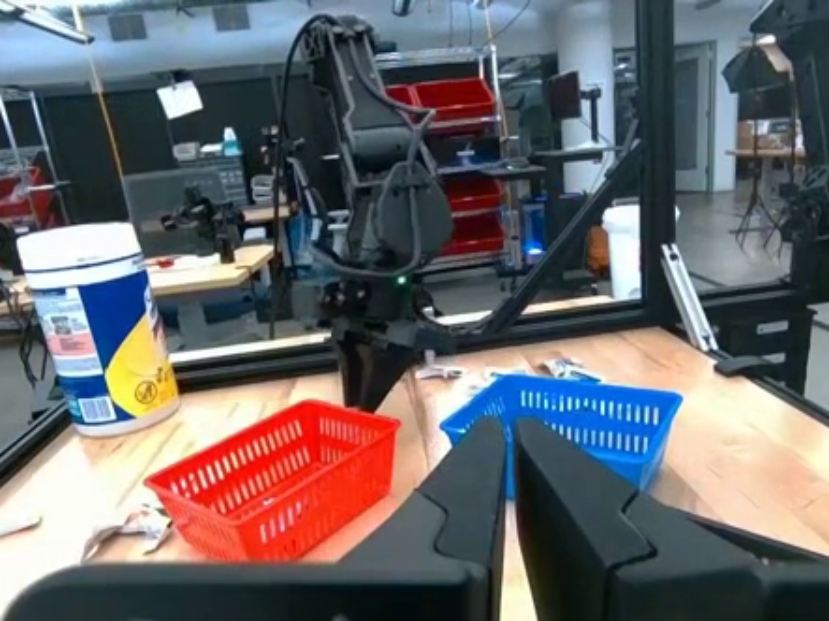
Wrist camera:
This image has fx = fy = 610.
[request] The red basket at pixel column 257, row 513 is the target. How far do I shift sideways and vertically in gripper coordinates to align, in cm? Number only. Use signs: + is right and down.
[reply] [-13.2, 16.7]
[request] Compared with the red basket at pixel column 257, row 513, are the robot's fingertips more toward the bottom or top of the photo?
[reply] top
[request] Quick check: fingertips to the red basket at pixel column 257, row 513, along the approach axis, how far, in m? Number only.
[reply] 0.212
